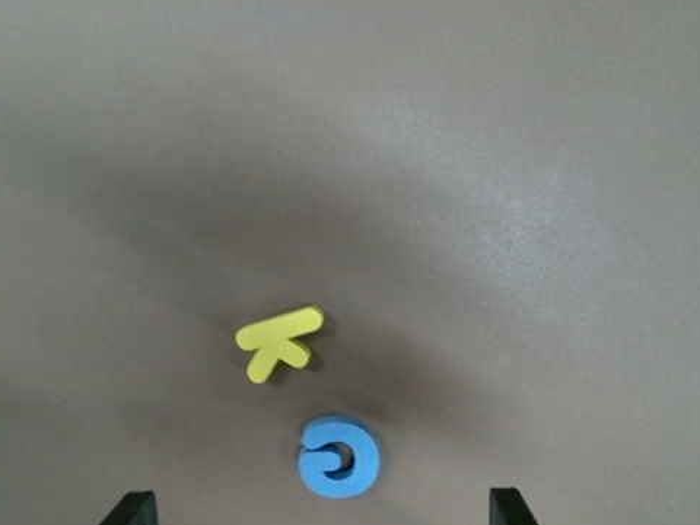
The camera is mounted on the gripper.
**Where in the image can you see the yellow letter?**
column 280, row 341

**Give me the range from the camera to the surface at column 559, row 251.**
Roughly 20.7 cm

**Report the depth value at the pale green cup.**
I can't see the pale green cup here.

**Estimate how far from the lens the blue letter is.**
Roughly 21.3 cm

